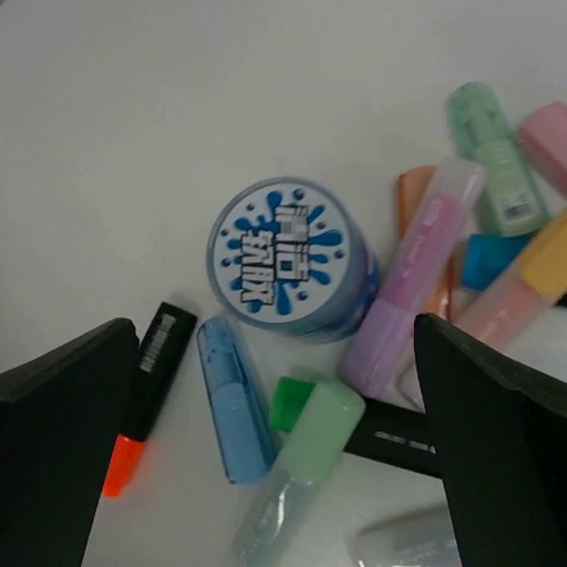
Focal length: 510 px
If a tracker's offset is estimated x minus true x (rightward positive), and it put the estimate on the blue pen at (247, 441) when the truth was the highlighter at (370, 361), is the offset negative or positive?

Negative

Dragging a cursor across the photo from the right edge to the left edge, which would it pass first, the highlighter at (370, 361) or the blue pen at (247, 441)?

The highlighter

